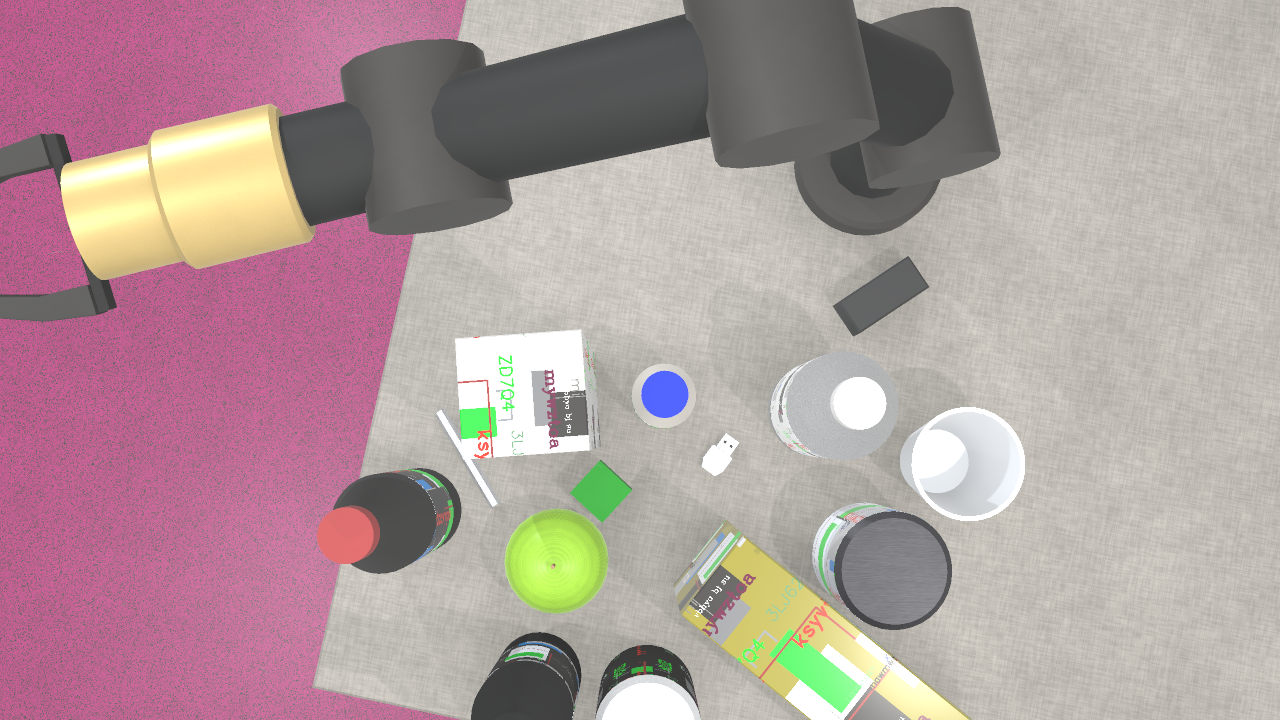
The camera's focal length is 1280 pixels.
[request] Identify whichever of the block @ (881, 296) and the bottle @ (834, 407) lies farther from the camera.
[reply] block
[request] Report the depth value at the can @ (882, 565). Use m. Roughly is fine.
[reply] 0.80
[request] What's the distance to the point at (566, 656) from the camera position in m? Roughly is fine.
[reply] 0.86
